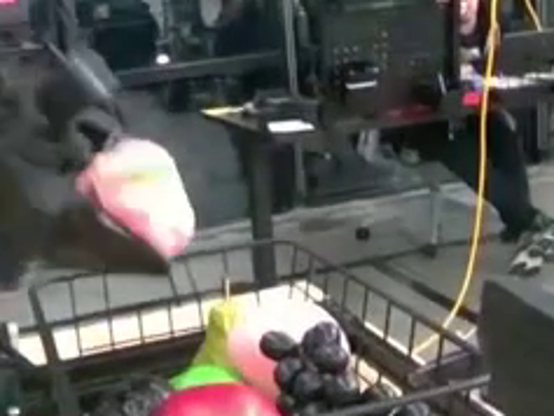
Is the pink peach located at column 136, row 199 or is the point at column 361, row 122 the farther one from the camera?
The point at column 361, row 122 is further.
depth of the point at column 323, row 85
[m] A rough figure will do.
Roughly 2.33m from the viewpoint.
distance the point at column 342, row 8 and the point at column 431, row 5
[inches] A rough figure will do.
Just about 12in.
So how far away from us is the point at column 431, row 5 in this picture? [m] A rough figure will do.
Around 2.41m.
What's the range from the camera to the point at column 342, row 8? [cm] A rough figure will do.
I'd say 228cm.
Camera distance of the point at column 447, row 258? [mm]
Close to 3235mm.
